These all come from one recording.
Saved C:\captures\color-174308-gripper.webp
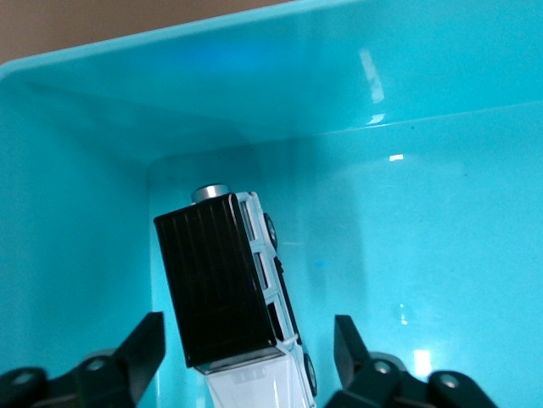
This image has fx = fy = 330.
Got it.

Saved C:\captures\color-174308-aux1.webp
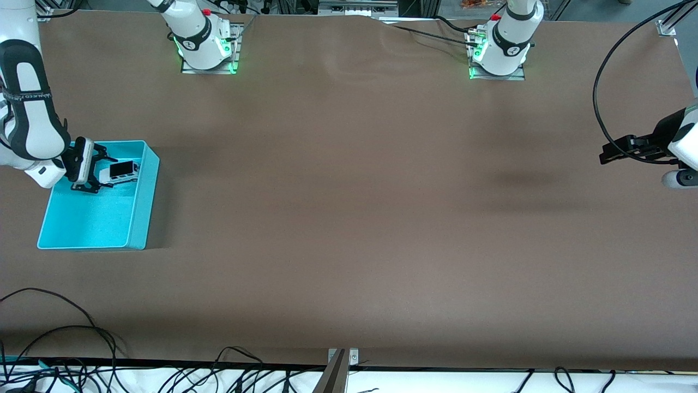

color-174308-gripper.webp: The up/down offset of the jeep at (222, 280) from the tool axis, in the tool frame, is 1 in up.
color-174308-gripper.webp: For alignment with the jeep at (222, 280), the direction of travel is left.
